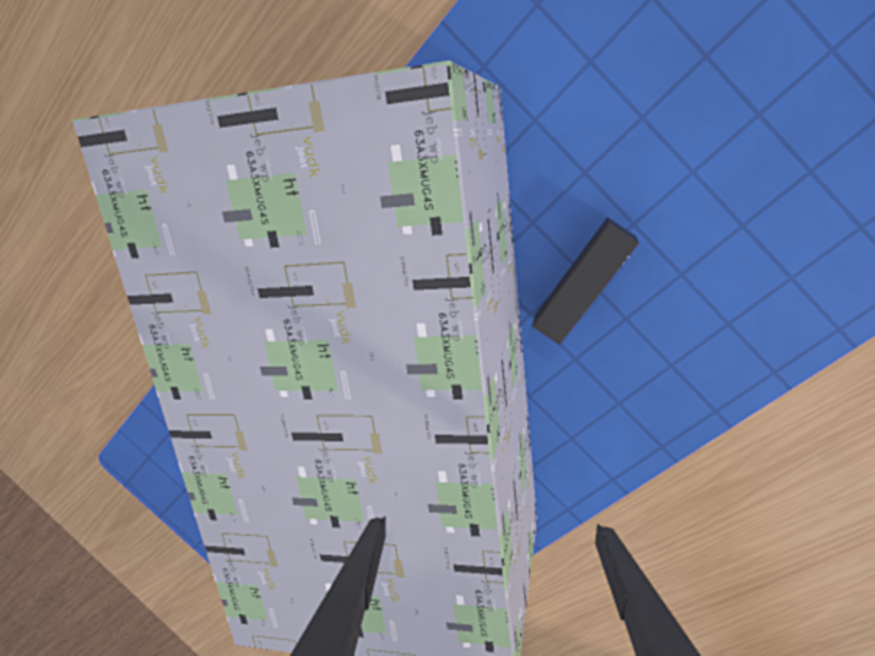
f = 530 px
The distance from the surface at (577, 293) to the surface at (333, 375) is 4.4 in.
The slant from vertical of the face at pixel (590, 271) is 90°.
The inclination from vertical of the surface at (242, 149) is 90°.
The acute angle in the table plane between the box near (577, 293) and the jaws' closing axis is 60°.
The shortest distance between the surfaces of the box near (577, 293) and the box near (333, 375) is 0.3 in.
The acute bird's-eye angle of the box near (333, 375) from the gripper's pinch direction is 82°.
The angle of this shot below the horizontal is 65°.
